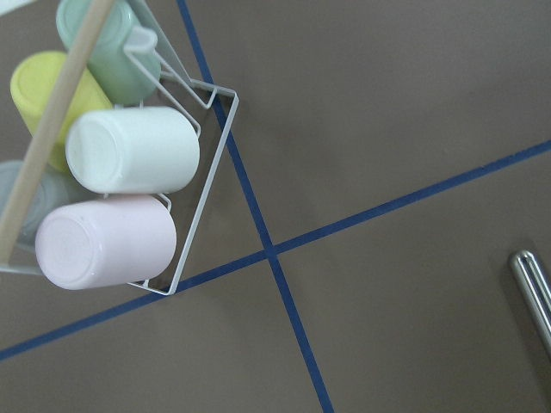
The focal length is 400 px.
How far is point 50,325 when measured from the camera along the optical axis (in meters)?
0.461

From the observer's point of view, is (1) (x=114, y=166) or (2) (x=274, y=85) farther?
(2) (x=274, y=85)

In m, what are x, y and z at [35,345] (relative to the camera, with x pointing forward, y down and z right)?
(0.458, 0.157, -0.276)

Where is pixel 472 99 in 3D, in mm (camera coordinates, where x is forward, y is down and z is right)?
(451, -124, 221)

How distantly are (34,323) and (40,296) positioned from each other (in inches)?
1.24

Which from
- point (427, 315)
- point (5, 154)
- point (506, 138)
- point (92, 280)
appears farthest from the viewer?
point (5, 154)

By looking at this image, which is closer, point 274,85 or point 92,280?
point 92,280

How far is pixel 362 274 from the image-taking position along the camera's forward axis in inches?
16.56

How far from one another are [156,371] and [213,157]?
246 millimetres

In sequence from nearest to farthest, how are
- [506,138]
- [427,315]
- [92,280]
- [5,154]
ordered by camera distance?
[92,280], [427,315], [506,138], [5,154]

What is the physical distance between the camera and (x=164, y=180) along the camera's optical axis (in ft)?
0.962

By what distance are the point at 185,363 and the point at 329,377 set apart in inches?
5.98

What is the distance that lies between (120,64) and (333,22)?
31.0 cm

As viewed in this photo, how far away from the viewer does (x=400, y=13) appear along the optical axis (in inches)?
19.41

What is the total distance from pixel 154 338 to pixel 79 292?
0.109 m

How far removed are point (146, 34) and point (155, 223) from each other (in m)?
0.139

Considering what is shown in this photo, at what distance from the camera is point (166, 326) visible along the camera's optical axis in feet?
1.439

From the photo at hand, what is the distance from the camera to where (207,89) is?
49.9 centimetres

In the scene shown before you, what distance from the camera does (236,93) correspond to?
19.40 inches

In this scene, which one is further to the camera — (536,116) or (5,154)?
(5,154)

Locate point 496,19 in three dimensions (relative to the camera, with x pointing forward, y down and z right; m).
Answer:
(0.471, -0.224, 0.260)

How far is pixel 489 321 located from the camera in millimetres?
389

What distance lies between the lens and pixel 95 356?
0.444 meters
